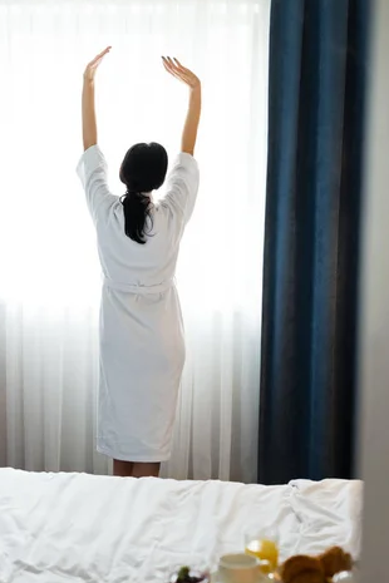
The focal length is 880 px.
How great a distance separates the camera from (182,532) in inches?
87.0

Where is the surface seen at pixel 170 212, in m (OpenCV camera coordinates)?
(-0.09, -0.28, 3.10)

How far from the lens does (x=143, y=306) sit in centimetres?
311

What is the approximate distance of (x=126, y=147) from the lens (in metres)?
3.62

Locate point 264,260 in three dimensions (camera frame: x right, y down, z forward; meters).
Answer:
(0.29, -0.13, 3.62)

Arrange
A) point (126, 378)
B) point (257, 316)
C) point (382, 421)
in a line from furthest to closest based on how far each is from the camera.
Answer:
point (257, 316) → point (126, 378) → point (382, 421)

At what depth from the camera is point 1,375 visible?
3.84m

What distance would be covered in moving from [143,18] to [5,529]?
7.34 feet

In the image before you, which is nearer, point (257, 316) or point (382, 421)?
point (382, 421)

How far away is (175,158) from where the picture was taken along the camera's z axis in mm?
3315

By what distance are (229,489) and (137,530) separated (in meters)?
0.39

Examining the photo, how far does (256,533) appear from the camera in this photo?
220 cm

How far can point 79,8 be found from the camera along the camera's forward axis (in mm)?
3623

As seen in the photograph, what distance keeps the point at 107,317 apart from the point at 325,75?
1.31 meters

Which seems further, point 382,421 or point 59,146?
point 59,146

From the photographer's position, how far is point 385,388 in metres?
0.32

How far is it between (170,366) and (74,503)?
87 cm

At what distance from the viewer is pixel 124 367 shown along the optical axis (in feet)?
10.3

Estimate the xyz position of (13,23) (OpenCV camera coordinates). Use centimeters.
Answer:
(-76, -112, 363)

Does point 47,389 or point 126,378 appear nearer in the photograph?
point 126,378

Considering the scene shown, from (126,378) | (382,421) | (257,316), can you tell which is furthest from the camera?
(257,316)

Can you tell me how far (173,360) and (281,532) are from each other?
1.07 m

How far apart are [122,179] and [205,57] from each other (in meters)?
0.85
